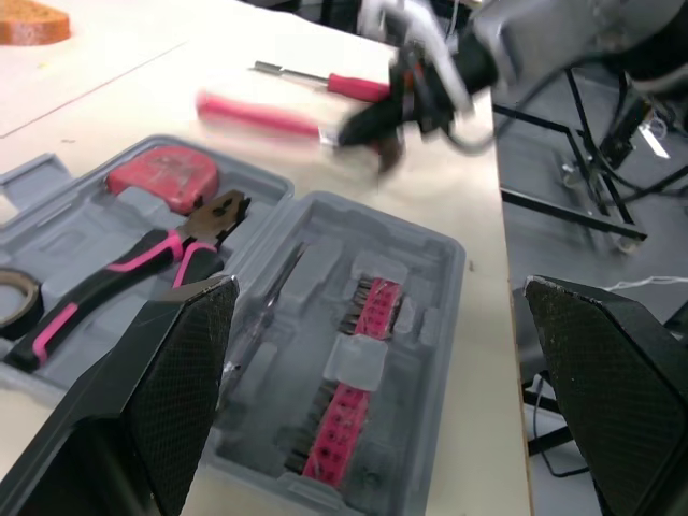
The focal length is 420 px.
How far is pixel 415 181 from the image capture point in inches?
15.37

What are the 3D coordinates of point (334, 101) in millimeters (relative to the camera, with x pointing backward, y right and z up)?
(-478, -10, 172)

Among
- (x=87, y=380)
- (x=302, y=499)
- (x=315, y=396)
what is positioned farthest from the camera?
(x=315, y=396)

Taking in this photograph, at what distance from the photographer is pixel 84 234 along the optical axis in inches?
9.72

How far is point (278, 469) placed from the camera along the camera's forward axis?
176mm

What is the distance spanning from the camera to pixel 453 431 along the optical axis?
21.7 cm

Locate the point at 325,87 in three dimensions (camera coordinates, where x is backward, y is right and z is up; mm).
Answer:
(-501, -22, 196)

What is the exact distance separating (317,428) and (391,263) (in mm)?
119

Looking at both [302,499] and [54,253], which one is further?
[54,253]

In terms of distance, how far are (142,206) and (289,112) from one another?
0.713ft

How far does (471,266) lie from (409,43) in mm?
164

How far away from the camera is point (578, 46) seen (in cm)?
27.1

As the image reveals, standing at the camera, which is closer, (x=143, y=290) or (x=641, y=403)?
(x=641, y=403)

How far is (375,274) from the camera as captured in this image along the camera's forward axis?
0.870 feet

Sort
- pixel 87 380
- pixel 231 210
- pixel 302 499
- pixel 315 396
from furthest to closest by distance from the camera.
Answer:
pixel 231 210 > pixel 315 396 > pixel 302 499 > pixel 87 380

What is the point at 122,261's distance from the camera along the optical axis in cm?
23.0

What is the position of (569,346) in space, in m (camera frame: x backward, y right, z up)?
(-0.085, 0.045, -0.019)

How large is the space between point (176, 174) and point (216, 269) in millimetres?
88

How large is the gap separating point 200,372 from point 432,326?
185 millimetres

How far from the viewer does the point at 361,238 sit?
0.979ft

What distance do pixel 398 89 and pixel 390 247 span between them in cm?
11.5

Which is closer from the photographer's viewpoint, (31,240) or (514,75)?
(31,240)

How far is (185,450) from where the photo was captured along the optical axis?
0.233 ft
